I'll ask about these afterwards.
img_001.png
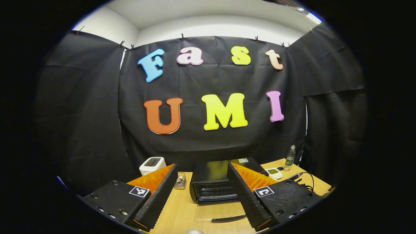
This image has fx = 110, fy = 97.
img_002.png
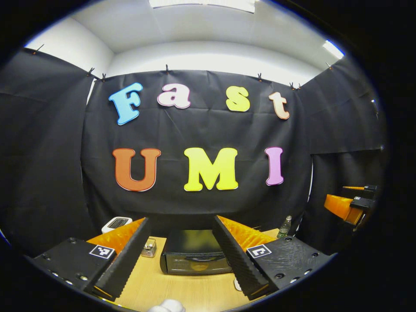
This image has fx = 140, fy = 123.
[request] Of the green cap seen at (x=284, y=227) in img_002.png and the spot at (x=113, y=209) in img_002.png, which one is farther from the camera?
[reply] spot at (x=113, y=209) in img_002.png
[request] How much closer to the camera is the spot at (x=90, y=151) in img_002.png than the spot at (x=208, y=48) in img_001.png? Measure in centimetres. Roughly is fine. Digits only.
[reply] 19
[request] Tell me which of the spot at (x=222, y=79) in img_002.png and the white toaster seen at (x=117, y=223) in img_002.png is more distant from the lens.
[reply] spot at (x=222, y=79) in img_002.png
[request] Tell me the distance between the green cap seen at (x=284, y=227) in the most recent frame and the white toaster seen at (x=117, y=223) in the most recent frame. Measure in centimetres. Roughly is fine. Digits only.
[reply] 90
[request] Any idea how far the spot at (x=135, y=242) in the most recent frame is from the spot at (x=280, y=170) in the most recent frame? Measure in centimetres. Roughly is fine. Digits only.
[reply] 102
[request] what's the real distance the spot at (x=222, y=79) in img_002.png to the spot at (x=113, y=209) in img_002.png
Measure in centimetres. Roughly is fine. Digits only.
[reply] 134
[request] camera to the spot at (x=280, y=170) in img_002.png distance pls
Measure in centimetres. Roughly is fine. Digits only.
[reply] 91
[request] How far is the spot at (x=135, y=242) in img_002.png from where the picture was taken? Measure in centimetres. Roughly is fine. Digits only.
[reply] 8
